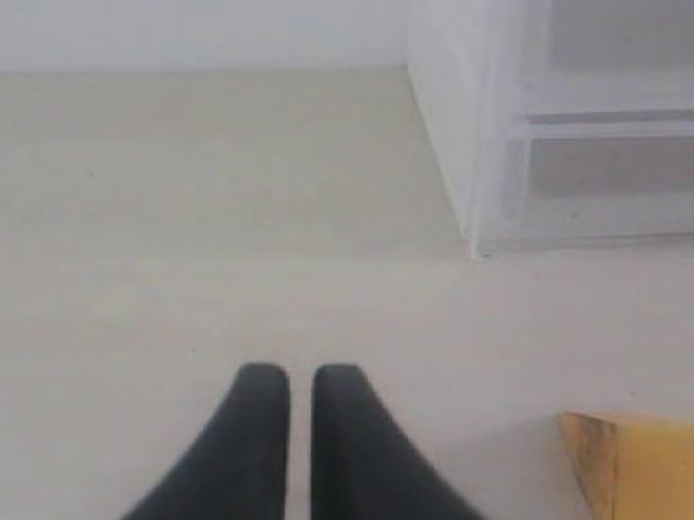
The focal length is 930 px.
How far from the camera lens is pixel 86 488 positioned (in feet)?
1.173

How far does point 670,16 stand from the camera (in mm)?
431

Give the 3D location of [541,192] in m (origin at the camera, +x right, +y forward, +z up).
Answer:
(0.098, 0.476, 0.034)

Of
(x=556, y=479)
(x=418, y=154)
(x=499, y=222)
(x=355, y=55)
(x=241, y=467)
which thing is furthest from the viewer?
(x=355, y=55)

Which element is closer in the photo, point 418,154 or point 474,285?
point 474,285

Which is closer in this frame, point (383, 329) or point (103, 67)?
point (383, 329)

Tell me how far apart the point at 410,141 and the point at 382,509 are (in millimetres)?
512

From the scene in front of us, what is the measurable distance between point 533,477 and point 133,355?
0.180m

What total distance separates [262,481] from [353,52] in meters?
0.592

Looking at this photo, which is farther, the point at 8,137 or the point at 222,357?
the point at 8,137

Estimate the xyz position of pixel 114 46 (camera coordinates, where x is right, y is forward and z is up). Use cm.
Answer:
(-16.2, 63.9, 14.8)

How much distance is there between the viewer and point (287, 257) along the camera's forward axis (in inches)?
18.93

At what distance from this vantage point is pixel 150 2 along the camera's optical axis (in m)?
0.622

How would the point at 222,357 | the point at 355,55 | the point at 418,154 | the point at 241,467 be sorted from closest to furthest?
the point at 241,467 → the point at 222,357 → the point at 418,154 → the point at 355,55

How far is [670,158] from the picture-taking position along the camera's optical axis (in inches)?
18.55

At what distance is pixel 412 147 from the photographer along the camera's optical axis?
57.9cm

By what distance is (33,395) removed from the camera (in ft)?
1.305

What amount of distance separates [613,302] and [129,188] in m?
0.272

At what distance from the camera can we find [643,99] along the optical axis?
1.472ft

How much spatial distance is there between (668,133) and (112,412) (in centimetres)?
29.0

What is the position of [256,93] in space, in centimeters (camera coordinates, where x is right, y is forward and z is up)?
(-6.2, 63.8, 11.5)

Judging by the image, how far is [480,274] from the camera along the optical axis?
473 millimetres

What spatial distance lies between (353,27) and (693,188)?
26.6 centimetres
